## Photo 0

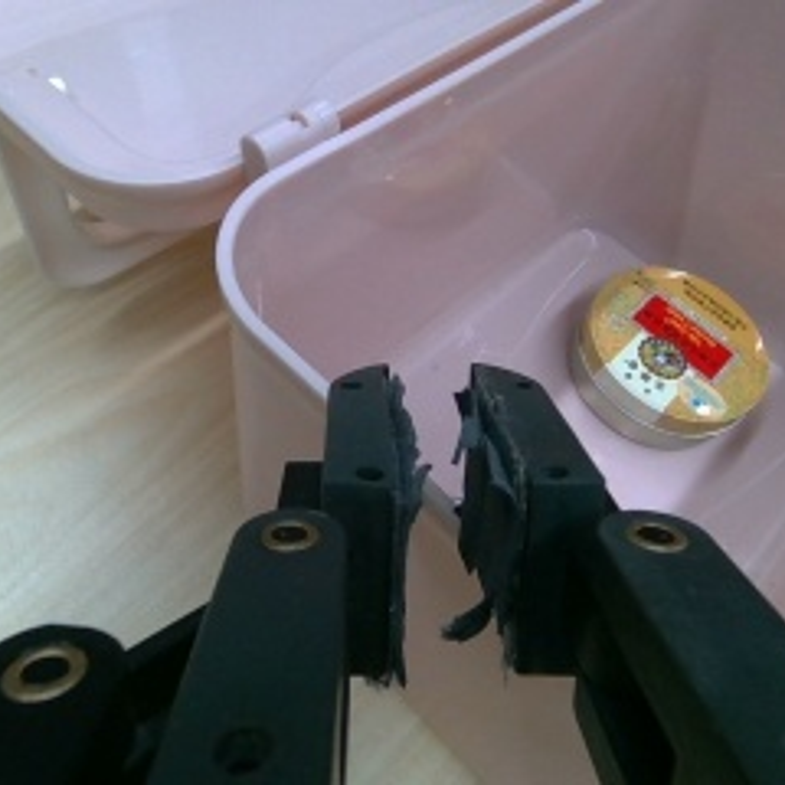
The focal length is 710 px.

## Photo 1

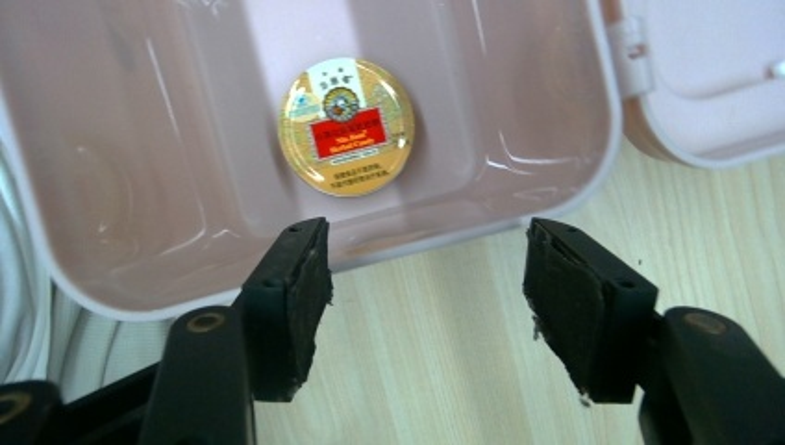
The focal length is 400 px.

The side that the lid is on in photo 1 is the right.
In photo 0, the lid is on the left.
